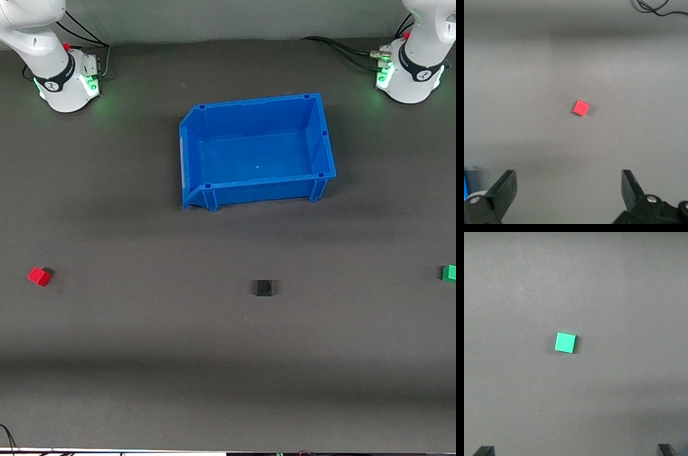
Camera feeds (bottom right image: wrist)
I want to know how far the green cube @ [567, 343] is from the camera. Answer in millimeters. approx. 571 mm
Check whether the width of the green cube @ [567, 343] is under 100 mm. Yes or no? yes
